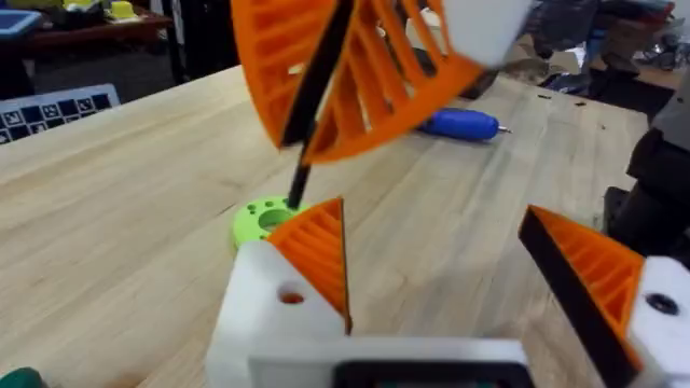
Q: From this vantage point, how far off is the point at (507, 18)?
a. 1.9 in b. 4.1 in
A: b. 4.1 in
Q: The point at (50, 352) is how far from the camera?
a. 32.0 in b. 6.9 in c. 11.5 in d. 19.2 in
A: c. 11.5 in
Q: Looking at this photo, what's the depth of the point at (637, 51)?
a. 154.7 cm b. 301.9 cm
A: a. 154.7 cm
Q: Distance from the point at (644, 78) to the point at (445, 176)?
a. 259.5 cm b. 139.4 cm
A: b. 139.4 cm
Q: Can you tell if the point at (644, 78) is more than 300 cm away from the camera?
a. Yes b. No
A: b. No
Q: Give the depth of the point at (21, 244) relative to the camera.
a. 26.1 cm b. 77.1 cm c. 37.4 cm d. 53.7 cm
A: c. 37.4 cm
